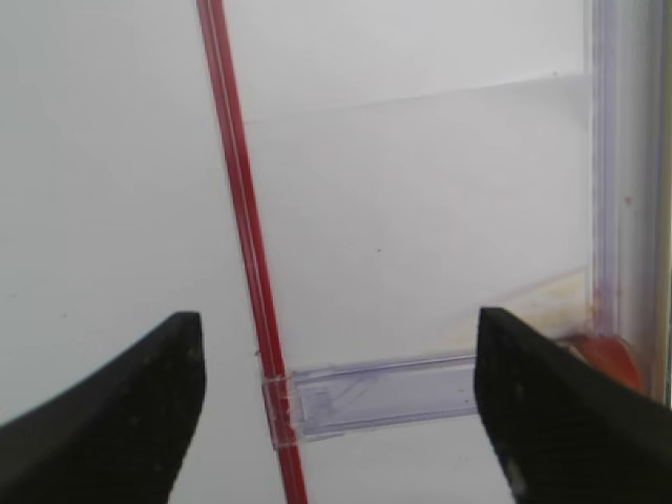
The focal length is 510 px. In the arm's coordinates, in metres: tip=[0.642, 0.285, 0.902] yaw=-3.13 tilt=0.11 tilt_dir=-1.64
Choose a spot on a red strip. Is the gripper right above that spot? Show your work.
Red strip: pixel (248, 226)
Where the gripper would land: (334, 218)
Error right in the image ≈ -0.041 m
Error up in the image ≈ -0.005 m
Image right, in the arm's axes = (cos(yaw), sin(yaw)) = (cos(-3.13), sin(-3.13)) = (-1.000, -0.012)
Image up, in the arm's axes = (-sin(yaw), cos(yaw)) = (0.012, -1.000)
Move = error right × image right + error up × image up = -0.041 × (-1.000, -0.012) + (-0.005) × (0.012, -1.000) = (0.041, 0.005) m
Target = tip + move = (0.642, 0.285) + (0.041, 0.005) = (0.683, 0.290) m
Distance to move = √(0.041² + 0.005²) = 0.041 m
Lined up (within 0.02 m)? 0.041 ≥ 0.02, so no
